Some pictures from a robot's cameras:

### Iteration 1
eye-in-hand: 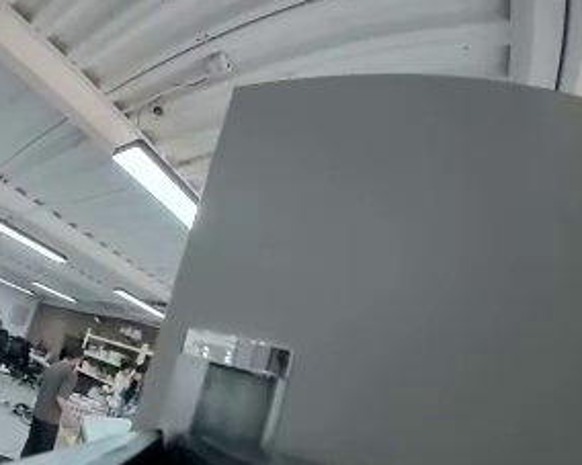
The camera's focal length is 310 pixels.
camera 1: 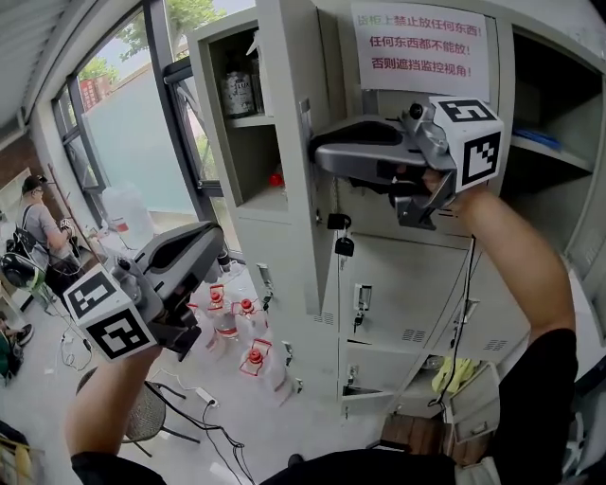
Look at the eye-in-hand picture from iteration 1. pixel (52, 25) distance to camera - 41 inches
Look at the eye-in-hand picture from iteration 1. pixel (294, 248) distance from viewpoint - 5 inches

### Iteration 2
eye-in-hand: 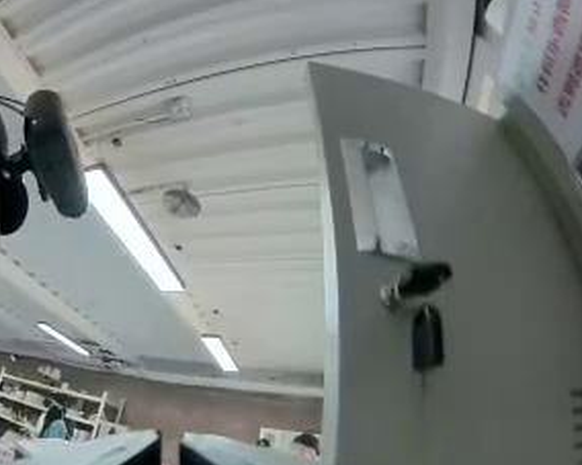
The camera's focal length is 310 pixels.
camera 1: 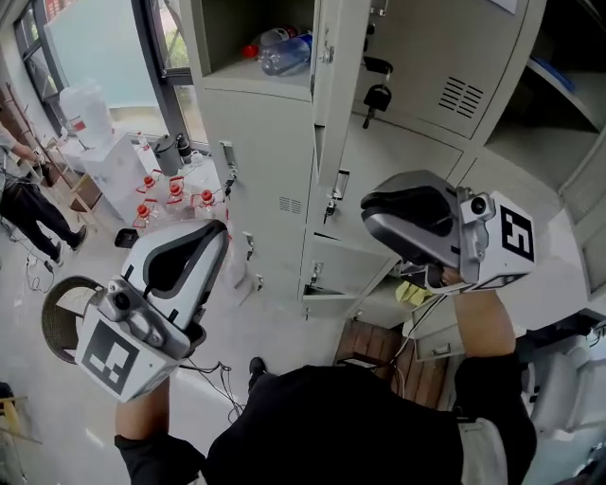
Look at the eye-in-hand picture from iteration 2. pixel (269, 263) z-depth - 99 inches

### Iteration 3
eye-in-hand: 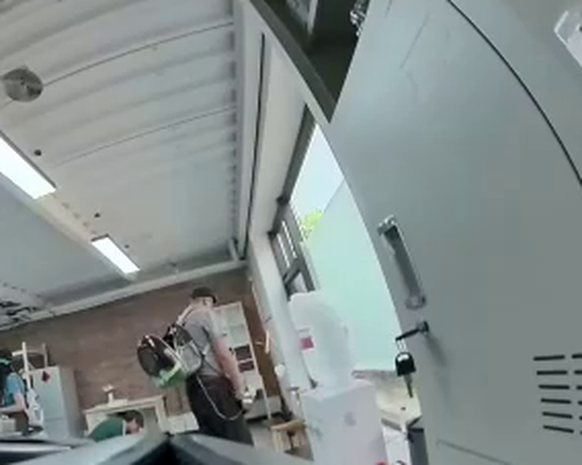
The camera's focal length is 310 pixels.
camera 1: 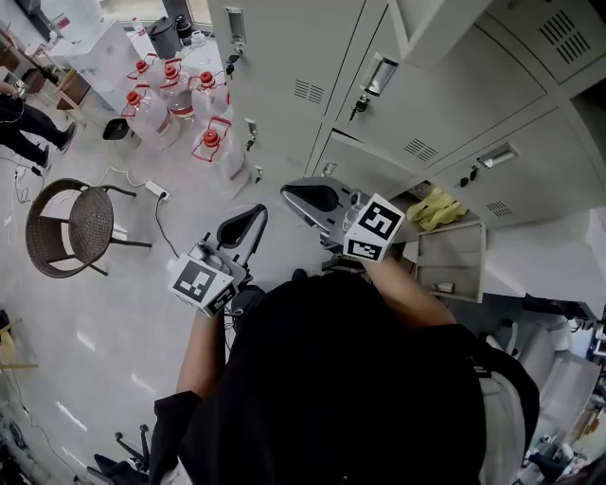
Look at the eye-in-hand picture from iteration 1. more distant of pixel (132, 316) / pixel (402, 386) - pixel (132, 316)
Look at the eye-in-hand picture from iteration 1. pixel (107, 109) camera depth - 56 inches
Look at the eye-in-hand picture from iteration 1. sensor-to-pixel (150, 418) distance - 4 inches
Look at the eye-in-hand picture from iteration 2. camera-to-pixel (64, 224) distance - 82 inches
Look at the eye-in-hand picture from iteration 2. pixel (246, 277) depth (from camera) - 106 inches
